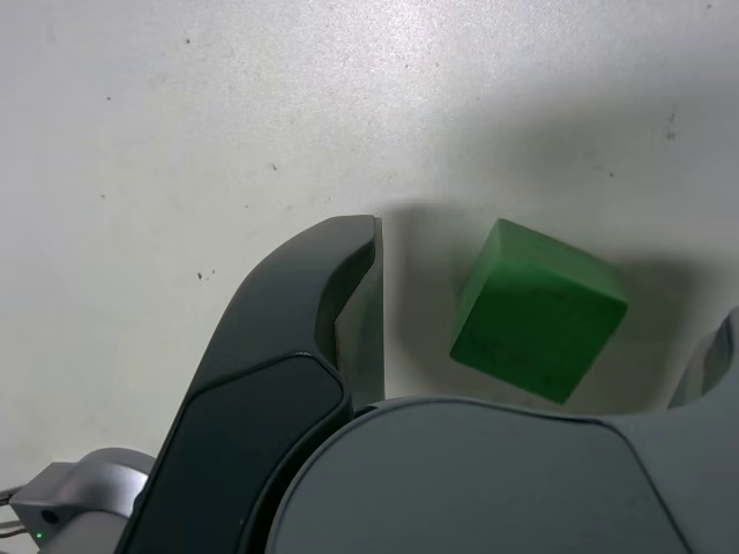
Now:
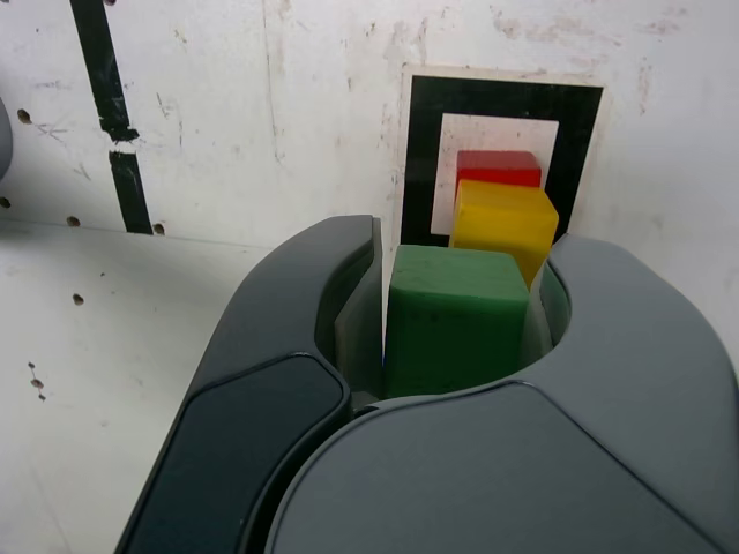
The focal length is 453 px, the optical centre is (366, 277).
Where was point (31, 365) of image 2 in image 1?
out of view
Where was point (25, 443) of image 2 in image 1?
out of view
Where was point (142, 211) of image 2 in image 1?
out of view
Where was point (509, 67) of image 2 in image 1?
out of view
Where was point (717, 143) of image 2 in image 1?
out of view
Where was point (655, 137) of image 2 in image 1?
out of view
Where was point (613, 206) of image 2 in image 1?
out of view
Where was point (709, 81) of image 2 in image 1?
out of view
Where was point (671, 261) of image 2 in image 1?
out of view
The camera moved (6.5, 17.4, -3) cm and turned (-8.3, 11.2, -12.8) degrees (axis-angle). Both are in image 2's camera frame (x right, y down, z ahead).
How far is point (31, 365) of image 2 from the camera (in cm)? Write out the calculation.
In image 1: out of view, so can't triangulate
Depth ≈ 38.9 cm
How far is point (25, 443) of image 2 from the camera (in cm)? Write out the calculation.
In image 1: out of view, so can't triangulate
Depth ≈ 44.3 cm
